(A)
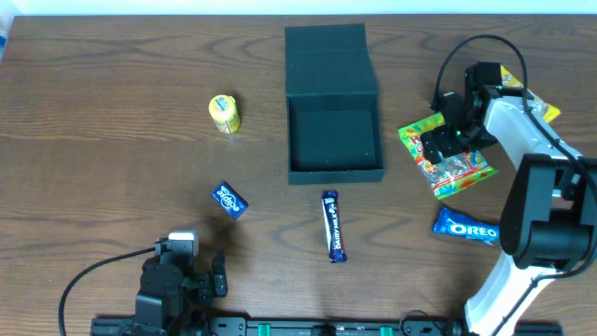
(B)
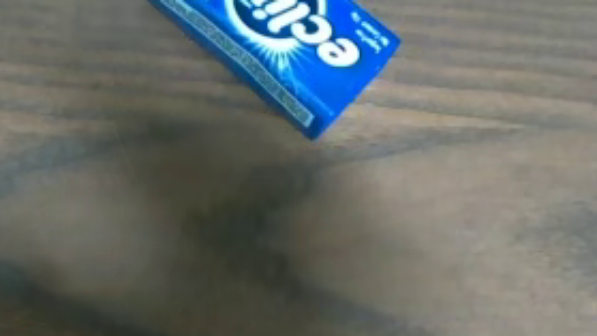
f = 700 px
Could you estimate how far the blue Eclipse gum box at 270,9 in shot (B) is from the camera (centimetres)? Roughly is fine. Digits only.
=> 21
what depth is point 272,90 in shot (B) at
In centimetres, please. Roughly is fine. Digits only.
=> 21
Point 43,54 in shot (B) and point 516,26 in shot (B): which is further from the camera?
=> point 516,26 in shot (B)
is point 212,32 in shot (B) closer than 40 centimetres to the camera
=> yes
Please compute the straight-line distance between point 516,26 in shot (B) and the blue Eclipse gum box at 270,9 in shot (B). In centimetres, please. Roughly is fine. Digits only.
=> 10
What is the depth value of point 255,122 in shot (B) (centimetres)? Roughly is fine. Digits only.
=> 22
